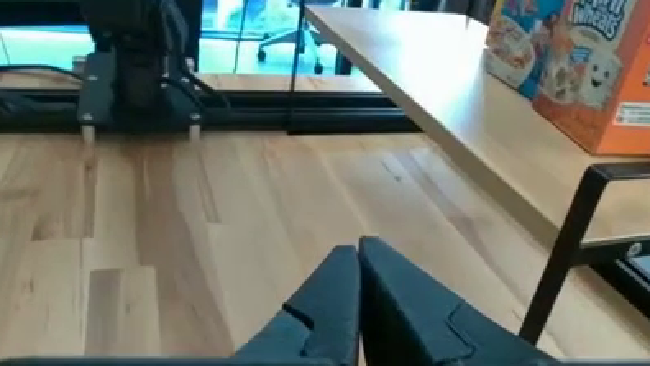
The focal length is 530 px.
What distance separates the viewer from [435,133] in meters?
0.318

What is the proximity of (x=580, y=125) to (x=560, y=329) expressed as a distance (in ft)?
0.541

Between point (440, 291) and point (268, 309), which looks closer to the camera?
point (440, 291)

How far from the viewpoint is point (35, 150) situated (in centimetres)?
50.5

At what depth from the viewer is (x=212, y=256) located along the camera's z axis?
41.1 cm

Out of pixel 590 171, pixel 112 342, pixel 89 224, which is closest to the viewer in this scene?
pixel 590 171

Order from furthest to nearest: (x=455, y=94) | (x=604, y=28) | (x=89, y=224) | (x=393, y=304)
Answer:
(x=89, y=224), (x=455, y=94), (x=604, y=28), (x=393, y=304)

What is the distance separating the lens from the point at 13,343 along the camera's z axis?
0.314 meters

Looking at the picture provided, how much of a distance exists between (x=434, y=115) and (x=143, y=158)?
31.7 cm

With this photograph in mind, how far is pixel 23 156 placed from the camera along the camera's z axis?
49.1 centimetres

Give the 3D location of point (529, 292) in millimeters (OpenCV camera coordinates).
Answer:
(162, 87, 429)

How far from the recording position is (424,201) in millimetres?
530

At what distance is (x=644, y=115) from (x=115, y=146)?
457 millimetres

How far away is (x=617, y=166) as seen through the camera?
0.714 feet

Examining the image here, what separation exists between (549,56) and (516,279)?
0.189 meters

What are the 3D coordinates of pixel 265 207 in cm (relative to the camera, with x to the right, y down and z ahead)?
(-5.4, 2.2, 48.0)

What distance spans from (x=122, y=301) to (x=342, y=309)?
32.3cm

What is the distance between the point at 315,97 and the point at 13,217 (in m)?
0.379

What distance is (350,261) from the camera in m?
0.090

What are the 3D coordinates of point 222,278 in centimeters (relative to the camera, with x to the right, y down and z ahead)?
(-7.5, 6.9, 39.1)

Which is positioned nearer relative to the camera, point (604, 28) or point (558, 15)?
point (604, 28)

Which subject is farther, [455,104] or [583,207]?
[455,104]

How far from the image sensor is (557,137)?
0.324 metres
